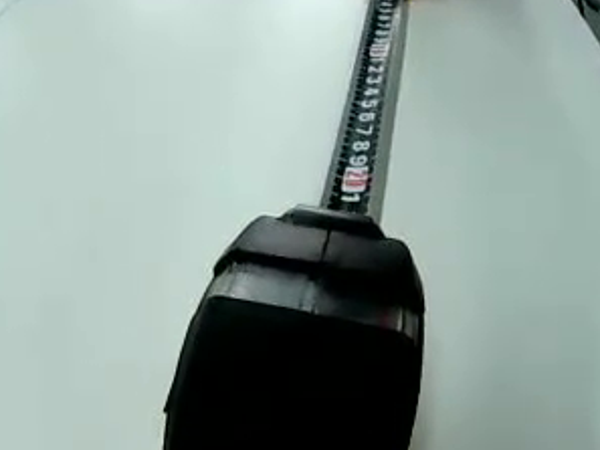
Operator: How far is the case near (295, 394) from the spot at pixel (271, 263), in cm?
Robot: 2.1 centimeters or so.
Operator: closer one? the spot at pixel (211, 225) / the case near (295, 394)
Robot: It's the case near (295, 394).
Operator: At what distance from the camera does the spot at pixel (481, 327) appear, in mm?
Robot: It's 153 millimeters away.
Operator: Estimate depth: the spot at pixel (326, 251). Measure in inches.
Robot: The depth is 2.7 inches.
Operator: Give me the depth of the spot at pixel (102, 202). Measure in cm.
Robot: 19.0 centimeters, roughly.
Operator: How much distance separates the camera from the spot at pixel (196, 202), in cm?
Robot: 19.0 centimeters, roughly.
